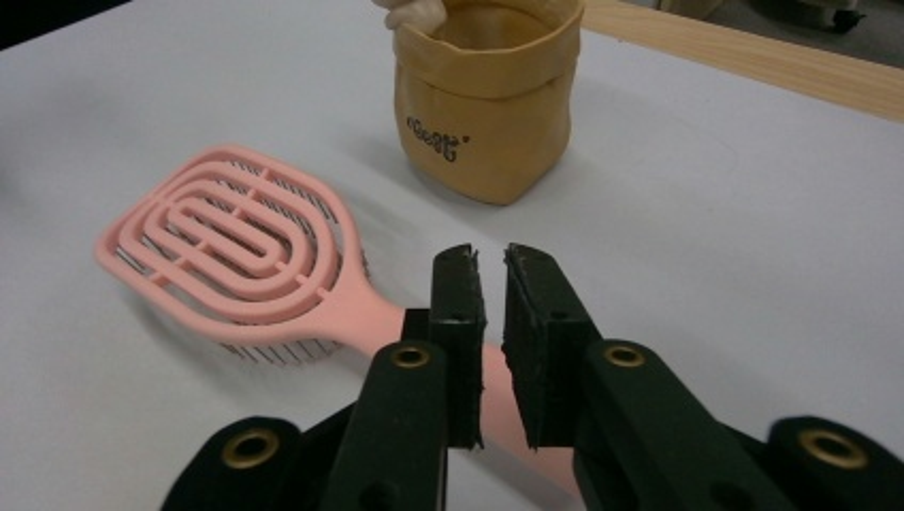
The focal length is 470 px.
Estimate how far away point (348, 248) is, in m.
0.170
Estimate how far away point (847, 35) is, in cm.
138.5
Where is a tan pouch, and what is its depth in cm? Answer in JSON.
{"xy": [485, 73], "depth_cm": 16.7}
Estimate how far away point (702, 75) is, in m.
0.275
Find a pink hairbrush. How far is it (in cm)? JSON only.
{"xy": [233, 248], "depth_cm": 17.3}
